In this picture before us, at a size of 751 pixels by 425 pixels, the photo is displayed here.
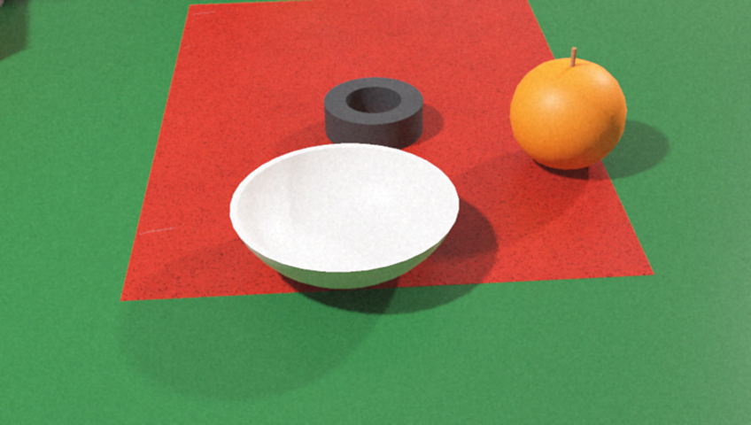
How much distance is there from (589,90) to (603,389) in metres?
0.17

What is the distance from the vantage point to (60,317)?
45.4 centimetres

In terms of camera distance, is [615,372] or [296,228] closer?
[615,372]

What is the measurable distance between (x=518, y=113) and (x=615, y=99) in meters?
0.05

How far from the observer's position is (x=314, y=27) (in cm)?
70.7

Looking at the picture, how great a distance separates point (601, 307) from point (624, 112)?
124 mm

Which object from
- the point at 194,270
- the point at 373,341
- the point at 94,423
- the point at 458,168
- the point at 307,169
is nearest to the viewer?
the point at 94,423

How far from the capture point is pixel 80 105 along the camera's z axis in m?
0.62

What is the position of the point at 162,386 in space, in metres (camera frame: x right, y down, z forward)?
(-0.088, 0.072, 0.417)

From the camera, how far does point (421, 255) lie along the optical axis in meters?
0.44

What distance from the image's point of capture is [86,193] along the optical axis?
1.765 ft

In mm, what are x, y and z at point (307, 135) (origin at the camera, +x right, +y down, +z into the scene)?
(-39, -44, 584)

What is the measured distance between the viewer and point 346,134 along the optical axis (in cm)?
56.3

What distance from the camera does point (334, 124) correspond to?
1.860 feet

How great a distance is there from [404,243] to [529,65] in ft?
0.71

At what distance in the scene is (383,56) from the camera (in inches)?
26.31

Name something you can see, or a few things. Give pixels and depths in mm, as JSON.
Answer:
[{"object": "bowl", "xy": [344, 213], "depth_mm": 511}]

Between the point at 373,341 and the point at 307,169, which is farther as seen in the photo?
the point at 307,169
